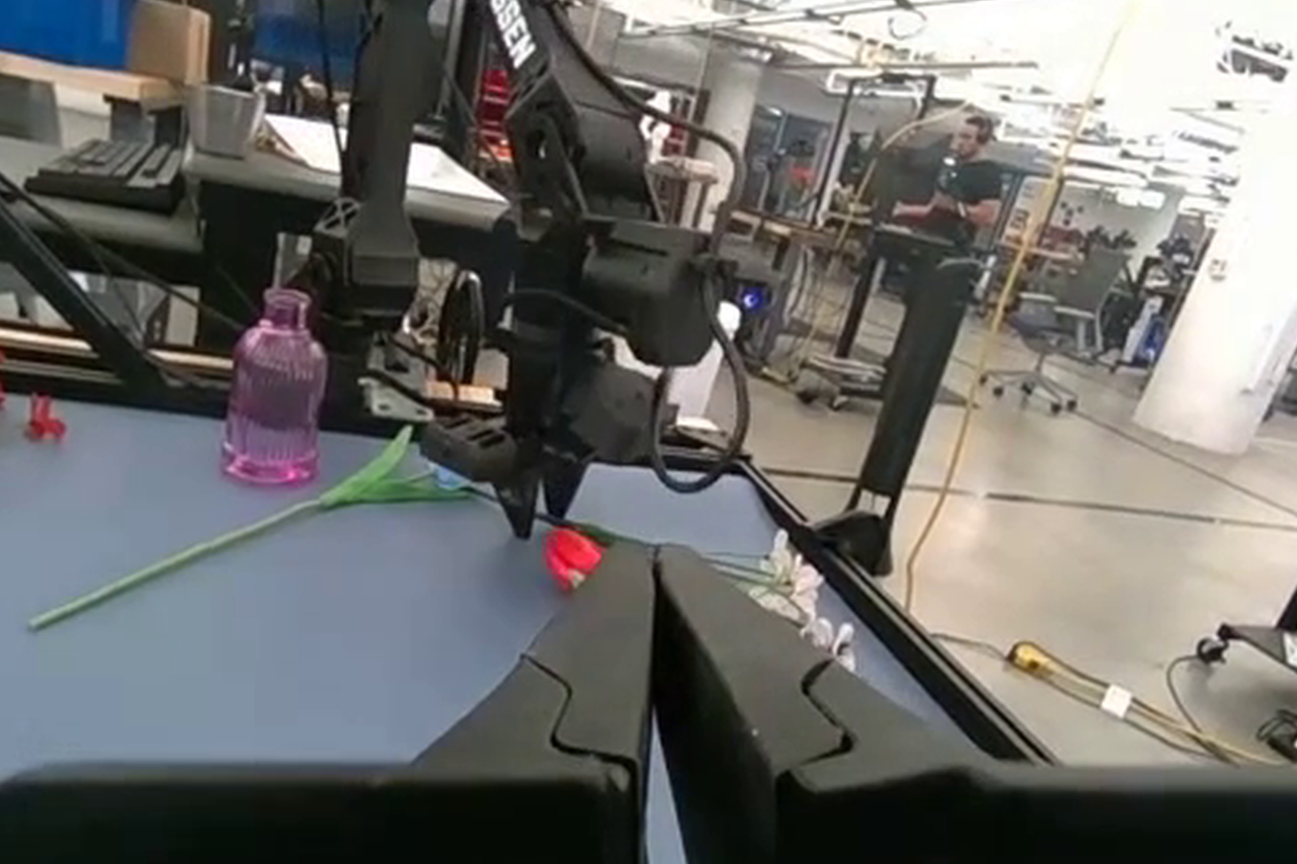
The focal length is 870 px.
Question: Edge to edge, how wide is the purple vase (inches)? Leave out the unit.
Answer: 2.3

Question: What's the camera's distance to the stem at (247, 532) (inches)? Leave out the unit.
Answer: 20.6

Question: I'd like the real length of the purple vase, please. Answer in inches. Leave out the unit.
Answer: 5.1

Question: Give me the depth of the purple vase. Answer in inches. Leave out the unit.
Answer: 22.3

